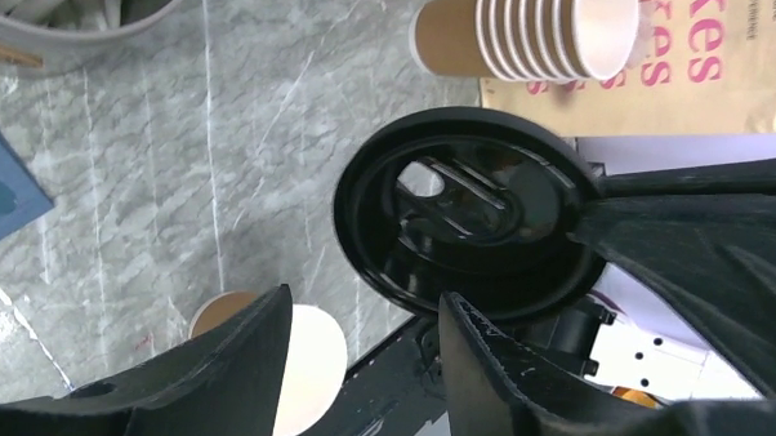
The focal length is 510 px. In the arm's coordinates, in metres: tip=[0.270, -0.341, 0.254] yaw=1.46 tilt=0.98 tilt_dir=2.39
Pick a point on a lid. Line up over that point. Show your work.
Lid: at (460, 200)
Going straight down, the gripper lands at: (131, 223)
Gap right in the picture: about 0.038 m
Gap up in the picture: about 0.027 m
Picture right, in the arm's axes = (cos(yaw), sin(yaw)) = (cos(1.46), sin(1.46)) = (0.111, 0.994)
Picture up, in the arm's axes = (-sin(yaw), cos(yaw)) = (-0.994, 0.111)
Move = gap right * picture right + gap up * picture up = 0.038 * (0.111, 0.994) + 0.027 * (-0.994, 0.111) = (-0.023, 0.041) m
Goal = tip + move = (0.270, -0.341) + (-0.023, 0.041) = (0.247, -0.300) m
Distance to move = sqrt((-0.023)^2 + 0.041^2) = 0.047 m
Lined up already (within 0.02 m)? 0.047 >= 0.02, so no
